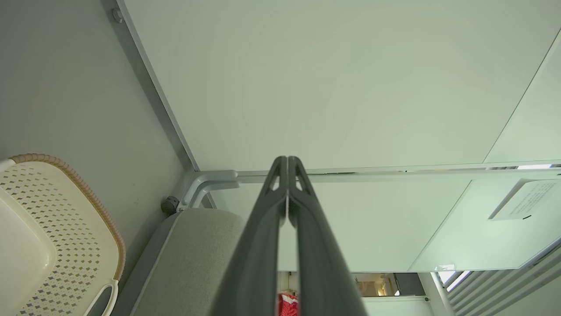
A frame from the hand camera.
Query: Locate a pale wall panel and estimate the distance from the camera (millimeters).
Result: 328,87, 642 millimetres
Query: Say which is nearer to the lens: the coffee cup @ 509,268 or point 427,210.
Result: Not in the image
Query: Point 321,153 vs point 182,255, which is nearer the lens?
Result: Point 182,255
